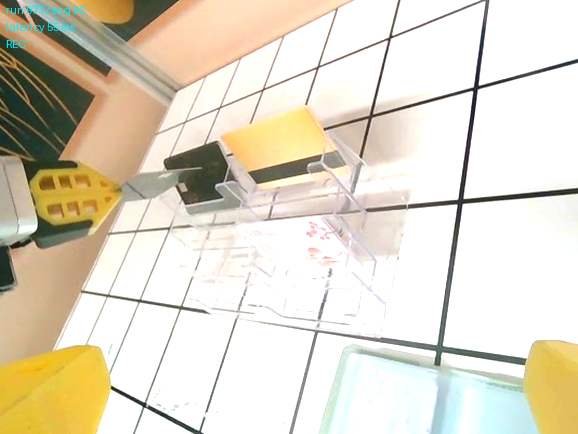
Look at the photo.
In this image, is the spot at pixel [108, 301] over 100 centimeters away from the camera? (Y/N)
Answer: N
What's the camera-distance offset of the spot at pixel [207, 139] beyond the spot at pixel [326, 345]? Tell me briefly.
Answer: 31.0 centimeters behind.
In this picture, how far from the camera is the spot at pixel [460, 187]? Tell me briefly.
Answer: Around 29.3 centimeters.
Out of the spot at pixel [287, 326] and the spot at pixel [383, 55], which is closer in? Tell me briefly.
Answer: Going with the spot at pixel [287, 326].
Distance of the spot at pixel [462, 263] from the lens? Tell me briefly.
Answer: Depth: 26.7 centimeters.
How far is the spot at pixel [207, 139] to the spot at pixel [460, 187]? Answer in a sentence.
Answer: It comes to 41.7 centimeters.
